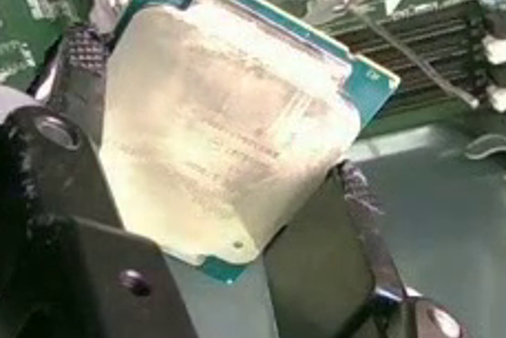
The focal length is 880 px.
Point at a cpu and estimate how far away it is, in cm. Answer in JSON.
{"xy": [222, 129], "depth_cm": 14.4}
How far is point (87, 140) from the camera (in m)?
0.118
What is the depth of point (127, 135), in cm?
14.6
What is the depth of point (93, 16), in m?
0.300
